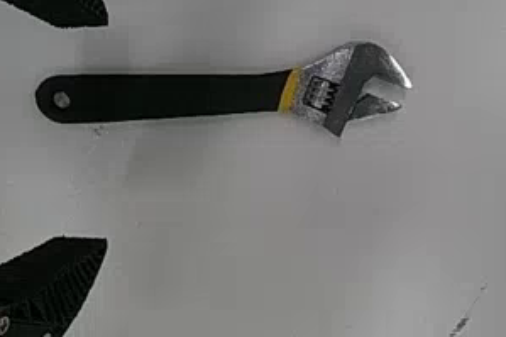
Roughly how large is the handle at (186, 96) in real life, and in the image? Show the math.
Actual span ≈ 12.7 cm
Edge pixels: (38, 99), (280, 95)
Apparent span = √((280 - 38)² + (99 - 95)²) = 242 px
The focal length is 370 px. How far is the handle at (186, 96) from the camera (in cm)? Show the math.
Distance from the camera = focal length · actual span / apparent span = 370 · 12.7 / 242 = 19.4 cm
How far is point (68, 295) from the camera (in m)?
0.163
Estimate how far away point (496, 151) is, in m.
0.210
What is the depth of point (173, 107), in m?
0.193
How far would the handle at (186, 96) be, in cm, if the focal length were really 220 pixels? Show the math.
Distance from the camera = focal length · actual span / apparent span = 220 · 12.7 / 242 = 11.5 cm
